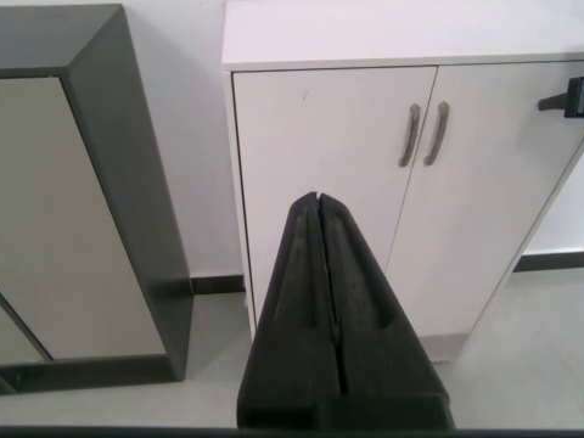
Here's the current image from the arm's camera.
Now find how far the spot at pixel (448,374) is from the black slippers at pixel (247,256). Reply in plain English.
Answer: I can't find the black slippers in this picture.
